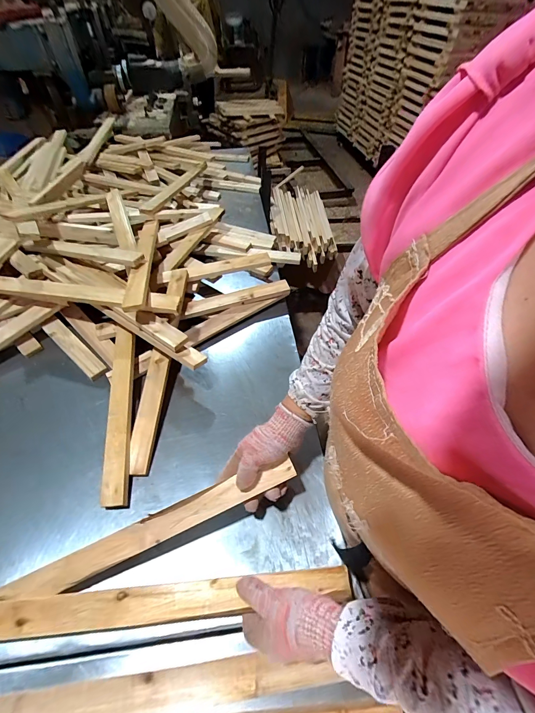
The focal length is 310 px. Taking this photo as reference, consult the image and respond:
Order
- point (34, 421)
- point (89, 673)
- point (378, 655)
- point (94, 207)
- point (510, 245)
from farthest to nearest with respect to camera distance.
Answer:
1. point (94, 207)
2. point (34, 421)
3. point (89, 673)
4. point (378, 655)
5. point (510, 245)

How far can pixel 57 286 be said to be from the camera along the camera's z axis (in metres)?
0.680

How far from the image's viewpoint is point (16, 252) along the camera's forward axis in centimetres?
78.1

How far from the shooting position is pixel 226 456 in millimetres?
579

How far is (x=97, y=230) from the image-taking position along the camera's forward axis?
84.7cm

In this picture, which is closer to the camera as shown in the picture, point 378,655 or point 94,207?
point 378,655

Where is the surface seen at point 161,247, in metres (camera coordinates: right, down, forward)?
(-0.304, -0.312, 0.880)

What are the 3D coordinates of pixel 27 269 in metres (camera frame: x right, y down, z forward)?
(-0.599, -0.217, 0.765)

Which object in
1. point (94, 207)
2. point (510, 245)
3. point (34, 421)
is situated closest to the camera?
point (510, 245)

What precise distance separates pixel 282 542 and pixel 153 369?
40.3 cm

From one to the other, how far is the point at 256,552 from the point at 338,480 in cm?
25.7

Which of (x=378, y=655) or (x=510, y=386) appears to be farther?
(x=378, y=655)

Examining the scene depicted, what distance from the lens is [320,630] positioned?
0.336 m

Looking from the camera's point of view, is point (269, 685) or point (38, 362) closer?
point (269, 685)

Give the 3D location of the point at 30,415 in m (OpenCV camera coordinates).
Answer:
(-0.487, 0.121, 0.630)

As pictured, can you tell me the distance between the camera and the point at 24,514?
0.507 metres

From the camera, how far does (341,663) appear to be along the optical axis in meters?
0.314

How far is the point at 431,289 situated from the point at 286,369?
531mm

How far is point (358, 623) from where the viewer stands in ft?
1.067

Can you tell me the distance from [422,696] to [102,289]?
78.8cm

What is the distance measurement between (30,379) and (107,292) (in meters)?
0.261

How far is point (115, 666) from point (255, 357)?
545 millimetres

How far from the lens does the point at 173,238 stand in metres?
0.908
